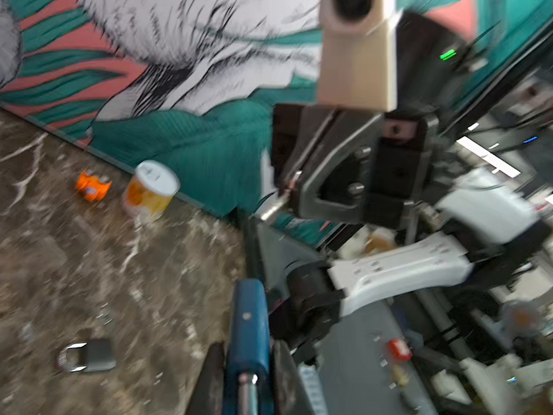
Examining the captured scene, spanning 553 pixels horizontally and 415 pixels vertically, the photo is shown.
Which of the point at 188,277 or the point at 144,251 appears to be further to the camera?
the point at 188,277

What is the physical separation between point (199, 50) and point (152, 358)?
463mm

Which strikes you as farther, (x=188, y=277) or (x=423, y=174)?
(x=188, y=277)

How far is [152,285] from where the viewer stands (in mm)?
395

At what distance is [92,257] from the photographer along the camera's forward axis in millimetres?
355

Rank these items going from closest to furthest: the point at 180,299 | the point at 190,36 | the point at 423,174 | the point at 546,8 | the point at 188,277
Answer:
the point at 423,174 < the point at 180,299 < the point at 188,277 < the point at 190,36 < the point at 546,8

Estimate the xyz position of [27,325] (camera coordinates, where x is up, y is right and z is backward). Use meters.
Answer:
(-0.109, -0.247, -0.264)

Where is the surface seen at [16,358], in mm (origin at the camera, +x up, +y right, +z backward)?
(-129, -238, -245)

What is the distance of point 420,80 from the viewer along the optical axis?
23.0 cm

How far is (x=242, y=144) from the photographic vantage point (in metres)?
0.626

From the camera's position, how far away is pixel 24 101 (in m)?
0.483

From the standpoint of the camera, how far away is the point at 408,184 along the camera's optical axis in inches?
7.54

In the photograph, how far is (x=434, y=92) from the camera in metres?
0.237

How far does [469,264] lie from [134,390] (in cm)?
44.0

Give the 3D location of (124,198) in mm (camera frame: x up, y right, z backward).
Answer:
(14, -253, -450)

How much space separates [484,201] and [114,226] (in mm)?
483

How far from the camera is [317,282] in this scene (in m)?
0.420

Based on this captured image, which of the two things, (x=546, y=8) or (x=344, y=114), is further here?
(x=546, y=8)

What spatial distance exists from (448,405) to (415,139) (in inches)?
30.25

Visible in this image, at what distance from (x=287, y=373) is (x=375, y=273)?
378 millimetres

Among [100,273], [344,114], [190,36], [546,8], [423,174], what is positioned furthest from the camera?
[546,8]

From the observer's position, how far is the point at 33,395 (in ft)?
0.788

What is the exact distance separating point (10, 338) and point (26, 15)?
0.466m
